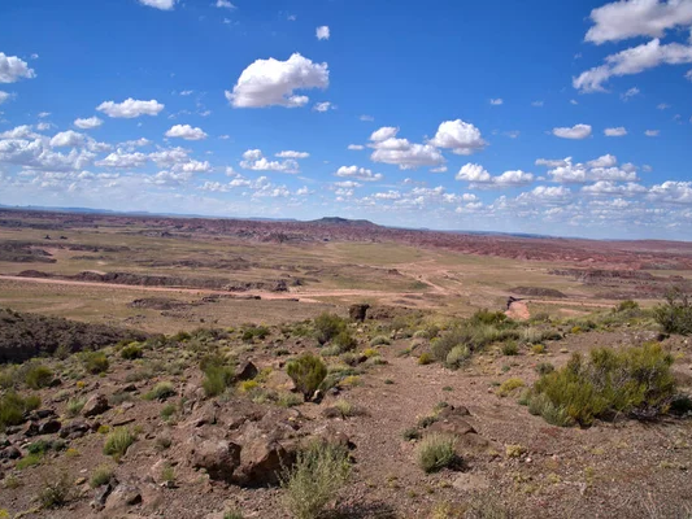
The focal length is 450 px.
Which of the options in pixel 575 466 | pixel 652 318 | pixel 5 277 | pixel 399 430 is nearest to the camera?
pixel 575 466

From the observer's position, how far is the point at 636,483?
5.96m

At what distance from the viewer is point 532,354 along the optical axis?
45.4ft

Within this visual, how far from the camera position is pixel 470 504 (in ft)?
18.6

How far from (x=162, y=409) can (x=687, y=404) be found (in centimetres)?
1152

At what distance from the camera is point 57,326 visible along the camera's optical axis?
2904cm

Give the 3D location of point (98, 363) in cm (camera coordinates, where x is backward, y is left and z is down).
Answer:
(-1728, 957, 404)

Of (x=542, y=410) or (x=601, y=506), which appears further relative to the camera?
(x=542, y=410)

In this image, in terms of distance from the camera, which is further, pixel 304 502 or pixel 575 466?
pixel 575 466

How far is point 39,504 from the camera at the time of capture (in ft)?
25.0

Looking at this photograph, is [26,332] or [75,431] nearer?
[75,431]

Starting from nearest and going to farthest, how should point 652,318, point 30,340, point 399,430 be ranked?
point 399,430
point 652,318
point 30,340

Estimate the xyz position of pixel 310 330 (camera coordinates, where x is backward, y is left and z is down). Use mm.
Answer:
(-22628, 1764, 3563)

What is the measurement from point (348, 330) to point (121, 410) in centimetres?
1194

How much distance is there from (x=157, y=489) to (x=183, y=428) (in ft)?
8.51

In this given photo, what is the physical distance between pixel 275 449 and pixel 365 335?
14259mm

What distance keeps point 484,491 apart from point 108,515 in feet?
17.8

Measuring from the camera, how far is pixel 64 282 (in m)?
64.7

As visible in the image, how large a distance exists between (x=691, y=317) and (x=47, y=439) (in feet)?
59.9

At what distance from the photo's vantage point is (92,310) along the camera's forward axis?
46.3 meters

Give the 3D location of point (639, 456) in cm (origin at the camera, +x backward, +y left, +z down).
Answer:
(-674, -433, 291)

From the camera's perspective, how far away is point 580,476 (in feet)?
20.5

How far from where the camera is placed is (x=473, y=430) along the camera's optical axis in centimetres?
771
